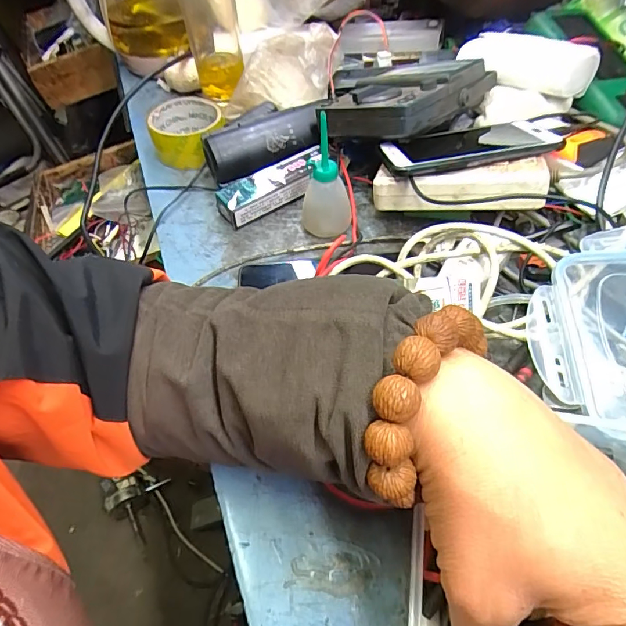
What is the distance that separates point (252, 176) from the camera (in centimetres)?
47.3

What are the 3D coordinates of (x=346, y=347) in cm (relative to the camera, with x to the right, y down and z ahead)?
(1.4, 1.5, 19.5)

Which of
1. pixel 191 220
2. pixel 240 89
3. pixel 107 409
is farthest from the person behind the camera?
pixel 240 89

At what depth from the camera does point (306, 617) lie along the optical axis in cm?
25.7

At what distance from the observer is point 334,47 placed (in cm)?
59.1

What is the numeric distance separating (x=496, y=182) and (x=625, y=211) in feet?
0.34

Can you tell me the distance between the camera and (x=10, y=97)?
1383mm

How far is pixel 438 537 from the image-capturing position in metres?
0.18

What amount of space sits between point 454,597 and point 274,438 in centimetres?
9.4

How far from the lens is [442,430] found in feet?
0.57

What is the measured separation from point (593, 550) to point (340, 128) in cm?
40.3

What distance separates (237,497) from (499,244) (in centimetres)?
27.4

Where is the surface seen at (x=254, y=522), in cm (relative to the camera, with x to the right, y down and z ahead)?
(-3.7, 13.4, 29.0)

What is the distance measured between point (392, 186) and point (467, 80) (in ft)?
0.50

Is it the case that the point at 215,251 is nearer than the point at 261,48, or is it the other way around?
the point at 215,251

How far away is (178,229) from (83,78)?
0.85 m

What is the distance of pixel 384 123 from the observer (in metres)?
0.42

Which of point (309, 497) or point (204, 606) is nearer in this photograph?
point (309, 497)

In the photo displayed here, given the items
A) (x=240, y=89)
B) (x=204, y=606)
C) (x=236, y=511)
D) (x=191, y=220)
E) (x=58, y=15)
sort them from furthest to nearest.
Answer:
(x=58, y=15), (x=204, y=606), (x=240, y=89), (x=191, y=220), (x=236, y=511)

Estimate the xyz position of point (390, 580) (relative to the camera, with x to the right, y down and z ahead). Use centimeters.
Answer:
(4.5, 15.7, 26.5)

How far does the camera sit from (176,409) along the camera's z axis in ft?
0.82

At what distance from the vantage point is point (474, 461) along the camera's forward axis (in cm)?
16.6
